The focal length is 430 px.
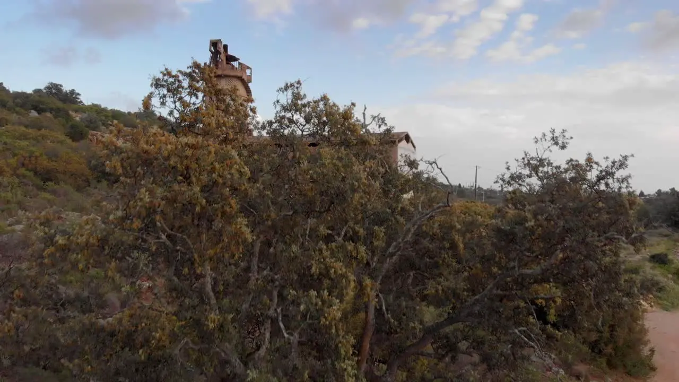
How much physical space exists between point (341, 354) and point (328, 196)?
1.85 meters

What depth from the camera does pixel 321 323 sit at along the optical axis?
4.62m

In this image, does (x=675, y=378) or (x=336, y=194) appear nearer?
(x=336, y=194)

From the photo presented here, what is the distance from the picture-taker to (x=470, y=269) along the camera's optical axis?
23.2ft

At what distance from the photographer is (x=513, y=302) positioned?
21.3ft

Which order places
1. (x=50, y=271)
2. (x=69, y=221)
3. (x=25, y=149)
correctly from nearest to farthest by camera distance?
(x=50, y=271) → (x=69, y=221) → (x=25, y=149)

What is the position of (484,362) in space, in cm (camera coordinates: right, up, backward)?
(235, -277, -703)

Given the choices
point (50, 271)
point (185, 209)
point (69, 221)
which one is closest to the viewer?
point (185, 209)

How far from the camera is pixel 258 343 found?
582 centimetres

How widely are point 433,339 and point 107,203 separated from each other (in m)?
5.39

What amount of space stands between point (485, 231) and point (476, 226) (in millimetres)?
195

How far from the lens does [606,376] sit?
1344cm

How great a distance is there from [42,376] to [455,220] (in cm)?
740

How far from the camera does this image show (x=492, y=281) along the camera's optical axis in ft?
21.7

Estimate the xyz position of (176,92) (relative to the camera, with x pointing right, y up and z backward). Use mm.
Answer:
(-2258, 1374, -6023)

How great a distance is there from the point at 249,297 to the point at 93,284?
3.18 m

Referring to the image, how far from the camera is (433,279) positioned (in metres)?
7.32

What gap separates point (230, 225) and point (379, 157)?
3.14 meters

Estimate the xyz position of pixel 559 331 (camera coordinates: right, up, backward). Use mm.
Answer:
(3631, -2312, -7145)

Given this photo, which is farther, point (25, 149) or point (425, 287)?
point (25, 149)

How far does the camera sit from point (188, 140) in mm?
4676

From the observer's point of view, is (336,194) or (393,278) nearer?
(336,194)

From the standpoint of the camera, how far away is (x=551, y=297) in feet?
20.1
